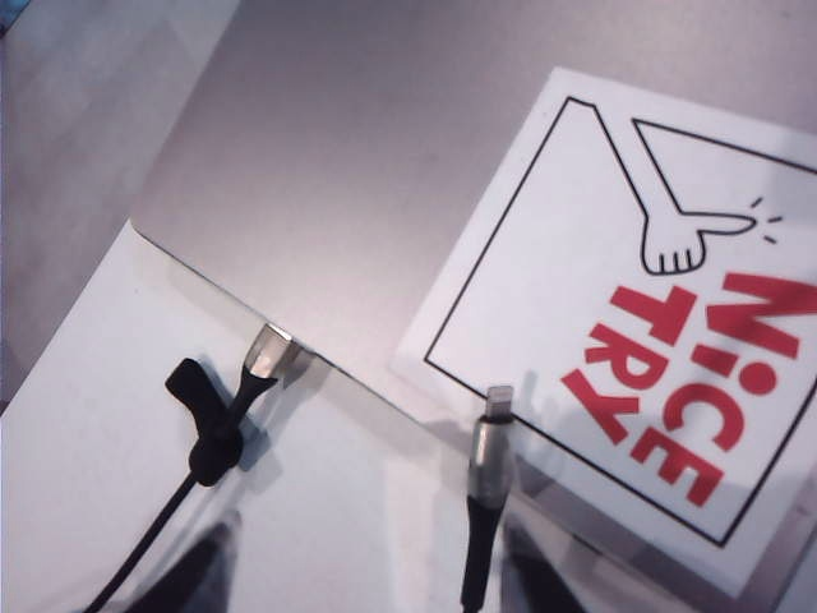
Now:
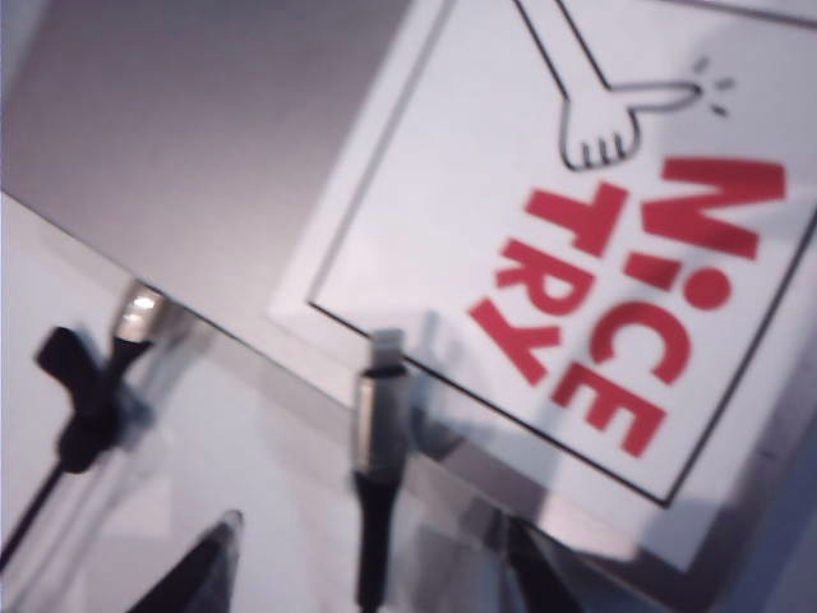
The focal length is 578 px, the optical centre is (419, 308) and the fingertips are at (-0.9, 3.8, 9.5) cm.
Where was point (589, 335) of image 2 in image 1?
[662, 406]
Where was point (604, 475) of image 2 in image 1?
[672, 519]
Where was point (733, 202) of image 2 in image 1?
[781, 312]
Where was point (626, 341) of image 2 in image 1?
[692, 414]
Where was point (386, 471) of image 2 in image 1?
[497, 499]
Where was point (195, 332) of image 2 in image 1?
[312, 372]
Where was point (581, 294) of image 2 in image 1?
[656, 373]
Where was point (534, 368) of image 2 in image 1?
[616, 429]
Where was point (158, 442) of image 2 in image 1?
[273, 464]
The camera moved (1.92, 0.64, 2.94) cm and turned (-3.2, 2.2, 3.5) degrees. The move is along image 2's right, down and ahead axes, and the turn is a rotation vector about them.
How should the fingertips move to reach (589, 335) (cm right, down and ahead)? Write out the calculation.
Same point in image 1: (662, 406)
Lens distortion: small
Corrected for the turn = (662, 406) rotated by (3.2, -2.2, -3.5) degrees = (639, 358)
Parallax in x = 639 - 589 = 50 px
Pixels from centre = 639 - 419 = 220 px
Depth = (focal length · move right - pixels from centre · move ahead) / parallax = (578 · 1.92 - 220 · 2.94) / 50 = (1109.76 - 646.8) / 50 = 462.96 / 50 = 9.3 cm
Right of the camera = (x - centre x) · depth / focal length = (589 - 419) · 9.3 / 578 = 2.7 cm
Down from the camera = (y - centre y) · depth / focal length = (335 - 308) · 9.3 / 578 = 0.4 cm
Offset = (right, down, depth) - fingertips = (2.7, 0.4, 9.3) - (-0.9, 3.8, 9.5) = (3.6, -3.4, -0.2) cm
Between the fingers? no
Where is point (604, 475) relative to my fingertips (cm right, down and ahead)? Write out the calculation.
Same point in image 1: (672, 519)
Lens distortion: small
Corrected for the turn = (672, 519) rotated by (3.2, -2.2, -3.5) degrees = (653, 466)
Parallax in x = 653 - 604 = 49 px
Pixels from centre = 653 - 419 = 234 px
Depth = (focal length · move right - pixels from centre · move ahead) / parallax = (578 · 1.92 - 234 · 2.94) / 49 = (1109.76 - 687.96) / 49 = 421.8 / 49 = 8.6 cm
Right of the camera = (x - centre x) · depth / focal length = (604 - 419) · 8.6 / 578 = 2.8 cm
Down from the camera = (y - centre y) · depth / focal length = (475 - 308) · 8.6 / 578 = 2.5 cm
Offset = (right, down, depth) - fingertips = (2.8, 2.5, 8.6) - (-0.9, 3.8, 9.5) = (3.7, -1.3, -0.9) cm
Between the fingers? maybe
